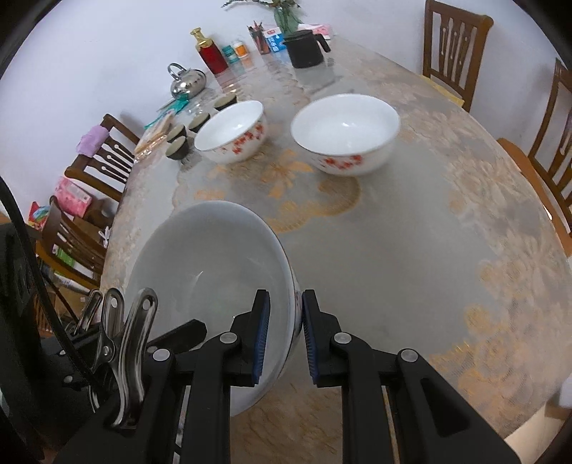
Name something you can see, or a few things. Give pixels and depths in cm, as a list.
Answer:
- bench (411, 250): 19.7 cm

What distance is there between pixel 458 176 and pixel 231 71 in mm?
876

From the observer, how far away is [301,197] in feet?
0.885

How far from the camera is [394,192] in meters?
0.229

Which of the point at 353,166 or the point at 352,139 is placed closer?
the point at 353,166

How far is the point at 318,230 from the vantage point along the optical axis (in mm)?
242

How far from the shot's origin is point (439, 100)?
0.882 feet

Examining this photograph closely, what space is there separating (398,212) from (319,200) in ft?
0.309

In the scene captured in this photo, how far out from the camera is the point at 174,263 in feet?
0.501

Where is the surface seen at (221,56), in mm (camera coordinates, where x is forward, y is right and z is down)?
(670, -282, -788)

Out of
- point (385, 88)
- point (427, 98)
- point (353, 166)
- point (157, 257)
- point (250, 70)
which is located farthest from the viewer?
point (250, 70)

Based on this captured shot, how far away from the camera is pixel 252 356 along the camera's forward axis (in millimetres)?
71

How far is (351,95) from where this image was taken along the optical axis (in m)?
0.236

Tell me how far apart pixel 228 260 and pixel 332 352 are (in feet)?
0.341

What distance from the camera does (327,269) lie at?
219 mm

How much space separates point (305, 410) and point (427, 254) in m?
0.195

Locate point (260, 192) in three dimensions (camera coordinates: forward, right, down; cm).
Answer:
(29.7, -3.7, -6.6)

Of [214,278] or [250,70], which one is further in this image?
[250,70]
